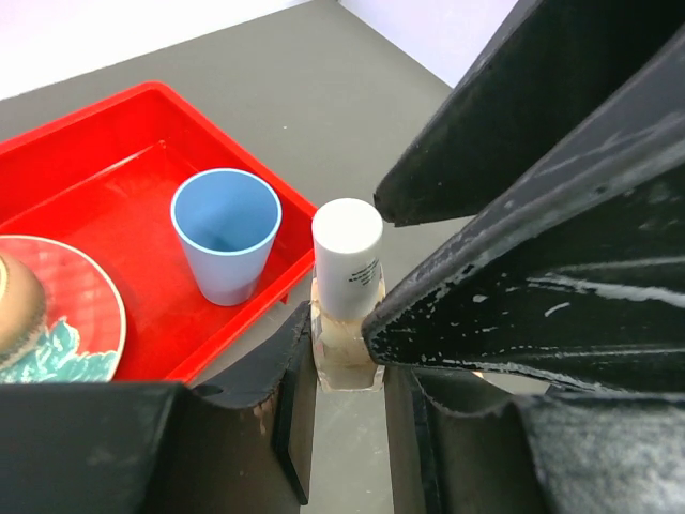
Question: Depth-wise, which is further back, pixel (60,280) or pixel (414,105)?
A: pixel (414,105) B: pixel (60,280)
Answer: A: pixel (414,105)

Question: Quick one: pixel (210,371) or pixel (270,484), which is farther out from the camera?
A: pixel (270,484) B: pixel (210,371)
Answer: B: pixel (210,371)

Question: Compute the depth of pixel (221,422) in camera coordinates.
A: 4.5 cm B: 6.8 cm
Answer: A: 4.5 cm

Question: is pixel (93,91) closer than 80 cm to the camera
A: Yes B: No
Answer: A: Yes

